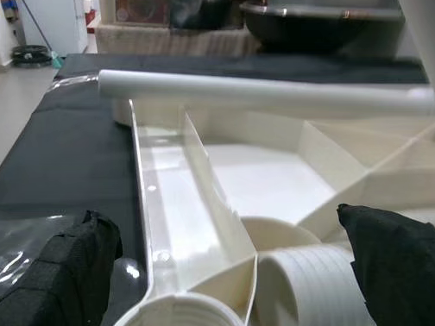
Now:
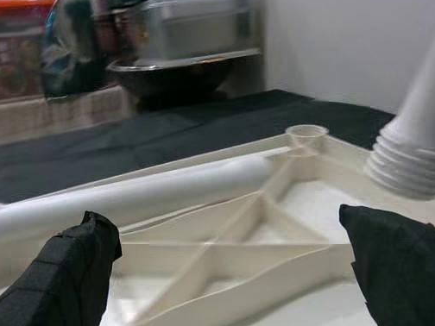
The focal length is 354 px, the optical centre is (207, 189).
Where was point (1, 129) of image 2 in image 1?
[123, 50]
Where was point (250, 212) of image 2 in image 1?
[434, 131]
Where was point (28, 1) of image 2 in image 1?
out of view
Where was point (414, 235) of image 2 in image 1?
on the gripper
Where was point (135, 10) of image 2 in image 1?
out of view
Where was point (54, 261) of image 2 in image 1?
on the gripper
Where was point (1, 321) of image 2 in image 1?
on the gripper
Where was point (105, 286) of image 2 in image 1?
on the gripper
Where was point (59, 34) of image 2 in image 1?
out of view
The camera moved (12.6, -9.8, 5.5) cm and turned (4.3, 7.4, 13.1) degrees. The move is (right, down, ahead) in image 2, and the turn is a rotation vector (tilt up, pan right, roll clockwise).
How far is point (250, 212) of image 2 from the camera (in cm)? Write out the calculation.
Same point in image 1: (434, 131)
Lens distortion: small
With the camera's turn undone = (434, 131) rotated by (-4.3, -7.4, -13.1) degrees = (358, 120)
Disparity in x = 358 - 250 = 108 px
Pixels from centre = 358 - 207 = 151 px
Depth = (focal length * move right - pixels from centre * move ahead) / disparity = (354 * 12.6 - 151 * 5.5) / 108 = (4460.4 - 830.5) / 108 = 3629.9 / 108 = 33.6 cm
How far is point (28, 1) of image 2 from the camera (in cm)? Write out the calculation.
Same point in image 1: out of view, so can't triangulate
Depth ~ 99.2 cm
